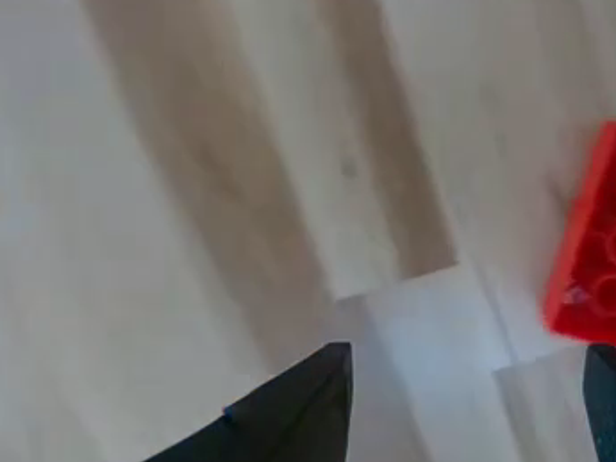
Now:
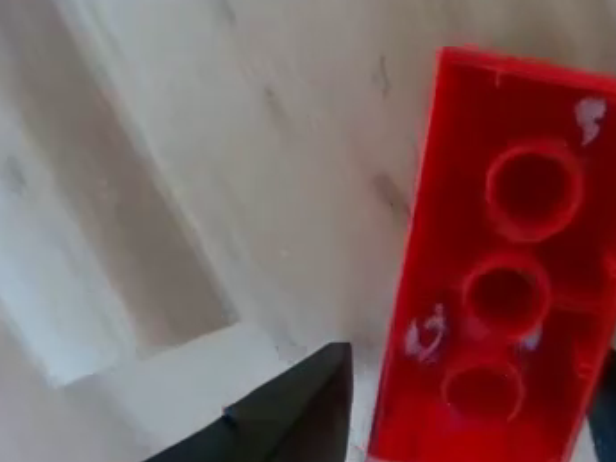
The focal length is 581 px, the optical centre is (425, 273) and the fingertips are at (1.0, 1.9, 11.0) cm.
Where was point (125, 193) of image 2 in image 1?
[409, 185]
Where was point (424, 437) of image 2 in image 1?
[580, 320]
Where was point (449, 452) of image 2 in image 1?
[592, 328]
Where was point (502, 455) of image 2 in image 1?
out of view
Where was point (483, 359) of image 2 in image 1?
out of view
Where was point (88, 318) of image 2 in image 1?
[368, 258]
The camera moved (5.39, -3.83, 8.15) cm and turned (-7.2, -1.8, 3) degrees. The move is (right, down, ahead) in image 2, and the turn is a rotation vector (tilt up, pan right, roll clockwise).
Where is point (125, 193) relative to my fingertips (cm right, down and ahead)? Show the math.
Match in image 1: (409, 185)
Lens distortion: small
With the camera's turn undone = (409, 185) rotated by (7.2, 1.8, -3) degrees = (420, 109)
Disparity in x = 420 - 125 = 295 px
Pixels from centre = 420 - 425 = -5 px
Depth = (focal length * move right - pixels from centre * move ahead) / disparity = (581 * 5.39 - (-5) * 8.15) / 295 = (3131.59 - (-40.75)) / 295 = 3172.34 / 295 = 10.8 cm
Right of the camera = (x - centre x) * depth / focal length = (125 - 425) * 10.8 / 581 = -5.6 cm
Down from the camera = (y - centre y) * depth / focal length = (193 - 273) * 10.8 / 581 = -1.5 cm
Offset = (right, down, depth) - fingertips = (-5.6, -1.5, 10.8) - (1.0, 1.9, 11.0) = (-6.6, -3.4, -0.2) cm
Between the fingers? no
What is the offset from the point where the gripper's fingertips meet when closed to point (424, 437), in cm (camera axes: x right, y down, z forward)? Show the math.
Match in image 1: (580, 320)
Lens distortion: small
With the camera's turn undone = (580, 320) rotated by (7.2, 1.8, -3) degrees = (600, 238)
Disparity in y = 238 - 437 = -199 px
Pixels from centre = 238 - 273 = -35 px
Depth = (focal length * move down - pixels from centre * move ahead) / disparity = (581 * (-3.83) - (-35) * 8.15) / (-199) = (-2225.23 - (-285.25)) / (-199) = -1939.98 / (-199) = 9.7 cm
Right of the camera = (x - centre x) * depth / focal length = (424 - 425) * 9.7 / 581 = 0.0 cm
Down from the camera = (y - centre y) * depth / focal length = (437 - 273) * 9.7 / 581 = 2.7 cm
Offset = (right, down, depth) - fingertips = (0.0, 2.7, 9.7) - (1.0, 1.9, 11.0) = (-1.0, 0.8, -1.3) cm
Between the fingers? yes
